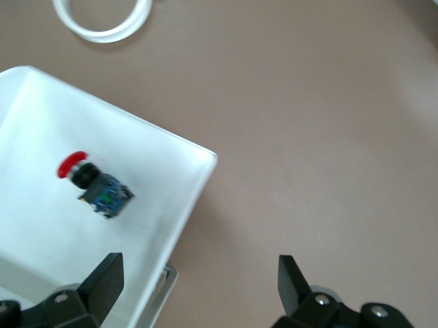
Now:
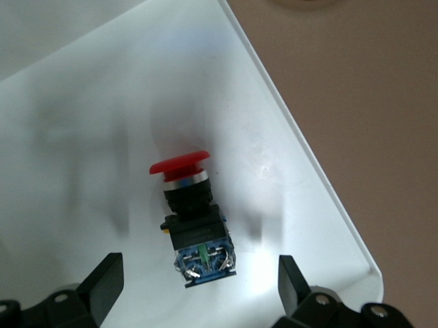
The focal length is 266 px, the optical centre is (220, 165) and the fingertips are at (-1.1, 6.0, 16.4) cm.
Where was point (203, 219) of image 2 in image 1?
[95, 182]
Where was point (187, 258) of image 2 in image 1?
[99, 205]
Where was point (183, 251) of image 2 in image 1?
[95, 203]
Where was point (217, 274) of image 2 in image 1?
[119, 203]
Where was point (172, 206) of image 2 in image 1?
[77, 185]
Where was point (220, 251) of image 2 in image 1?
[114, 191]
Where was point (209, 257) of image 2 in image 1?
[109, 198]
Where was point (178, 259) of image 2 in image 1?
[95, 208]
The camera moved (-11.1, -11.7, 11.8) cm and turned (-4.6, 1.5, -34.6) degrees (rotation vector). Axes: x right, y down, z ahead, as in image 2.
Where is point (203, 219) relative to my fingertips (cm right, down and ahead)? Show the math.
Same point in image 1: (95, 182)
Lens distortion: small
Corrected for the turn = (95, 182) rotated by (4.6, -1.5, 34.6) degrees = (105, 84)
Parallax in y = 84 - 219 = -135 px
Pixels from centre = 84 - 165 = -81 px
Depth = (focal length * move down - pixels from centre * move ahead) / parallax = (266 * (-11.7) - (-81) * 11.8) / (-135) = (-3112.2 - (-955.8)) / (-135) = -2156.4 / (-135) = 16.0 cm
Right of the camera = (x - centre x) * depth / focal length = (203 - 220) * 16.0 / 266 = -1.0 cm
Down from the camera = (y - centre y) * depth / focal length = (219 - 165) * 16.0 / 266 = 3.2 cm
From the fingertips = (right, down, depth) - fingertips = (-1.0, 3.2, 16.0) - (-1.1, 6.0, 16.4) = (0.1, -2.8, -0.4) cm
Between the fingers? no
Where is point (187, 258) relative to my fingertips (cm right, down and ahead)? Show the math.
Same point in image 1: (99, 205)
Lens distortion: small
Corrected for the turn = (99, 205) rotated by (4.6, -1.5, 34.6) degrees = (96, 106)
Parallax in y = 106 - 258 = -152 px
Pixels from centre = 106 - 165 = -59 px
Depth = (focal length * move down - pixels from centre * move ahead) / parallax = (266 * (-11.7) - (-59) * 11.8) / (-152) = (-3112.2 - (-696.2)) / (-152) = -2416 / (-152) = 15.9 cm
Right of the camera = (x - centre x) * depth / focal length = (187 - 220) * 15.9 / 266 = -2.0 cm
Down from the camera = (y - centre y) * depth / focal length = (258 - 165) * 15.9 / 266 = 5.6 cm
From the fingertips = (right, down, depth) - fingertips = (-2.0, 5.6, 15.9) - (-1.1, 6.0, 16.4) = (-0.9, -0.4, -0.5) cm
Between the fingers? yes
